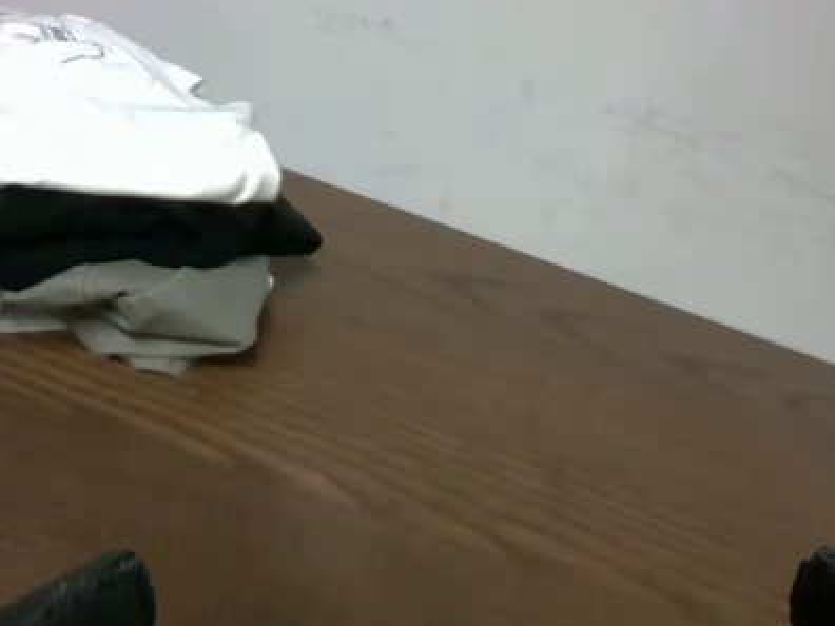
Input: How far off are the gripper fingertips from the black fabric at (15, 232) in millimetres?
Output: 278
Input: What lateral and vertical jog brings the TCP onto the line toward the white garment at (1, 98) in millimetres? Positive means right and up.
Output: [-206, +39]
Input: How far does the arm still need to advance before the fingertips are even with the white garment at (1, 98) in millimetres?
Output: 239
